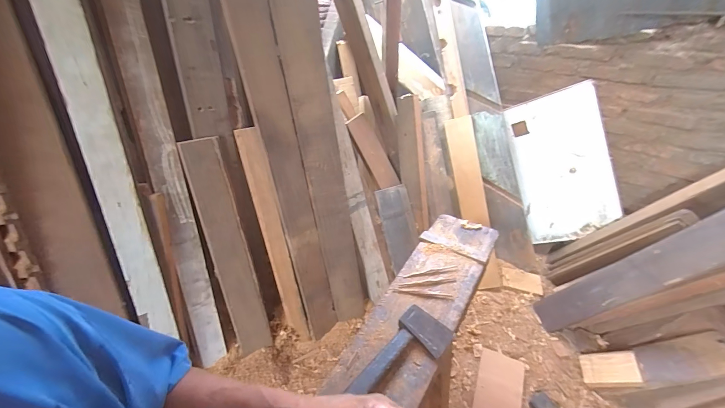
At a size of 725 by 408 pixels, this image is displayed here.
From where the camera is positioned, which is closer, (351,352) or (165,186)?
(351,352)

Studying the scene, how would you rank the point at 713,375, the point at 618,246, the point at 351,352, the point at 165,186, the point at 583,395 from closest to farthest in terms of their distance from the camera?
the point at 351,352, the point at 165,186, the point at 713,375, the point at 583,395, the point at 618,246

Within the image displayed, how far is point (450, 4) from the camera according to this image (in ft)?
4.33

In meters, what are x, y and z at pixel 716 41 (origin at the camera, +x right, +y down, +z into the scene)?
(1.150, -0.526, 1.022)

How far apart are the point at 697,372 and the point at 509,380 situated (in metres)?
0.53

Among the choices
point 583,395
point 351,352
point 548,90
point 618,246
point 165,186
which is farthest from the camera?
point 548,90

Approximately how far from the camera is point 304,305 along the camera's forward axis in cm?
114.3

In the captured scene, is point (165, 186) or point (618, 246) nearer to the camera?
point (165, 186)

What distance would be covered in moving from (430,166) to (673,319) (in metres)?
0.97

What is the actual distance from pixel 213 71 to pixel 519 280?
4.675ft

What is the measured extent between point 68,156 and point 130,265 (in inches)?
10.67

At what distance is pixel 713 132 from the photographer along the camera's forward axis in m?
1.15

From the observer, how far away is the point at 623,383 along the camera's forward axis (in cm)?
105.6

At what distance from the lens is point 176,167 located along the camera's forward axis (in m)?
0.82

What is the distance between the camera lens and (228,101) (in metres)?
0.88

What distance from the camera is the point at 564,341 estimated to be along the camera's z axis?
48.37 inches

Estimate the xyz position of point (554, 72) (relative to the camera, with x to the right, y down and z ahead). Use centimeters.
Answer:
(81.1, -55.4, 132.7)

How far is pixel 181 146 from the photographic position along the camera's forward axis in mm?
807

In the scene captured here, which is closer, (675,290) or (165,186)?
(165,186)

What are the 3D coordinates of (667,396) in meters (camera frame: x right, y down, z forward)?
(0.974, 0.615, 1.007)

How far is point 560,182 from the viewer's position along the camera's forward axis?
1.43 metres

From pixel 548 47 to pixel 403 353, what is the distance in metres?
1.31

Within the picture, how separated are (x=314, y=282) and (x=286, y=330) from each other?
20.2 cm
